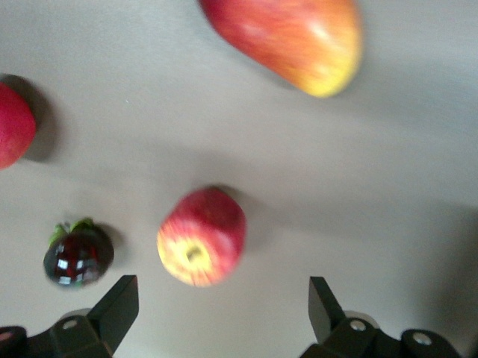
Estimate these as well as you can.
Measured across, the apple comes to 6.3 cm.
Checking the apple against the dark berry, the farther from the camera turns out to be the dark berry.
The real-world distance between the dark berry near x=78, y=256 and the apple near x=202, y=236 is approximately 13.9 cm.
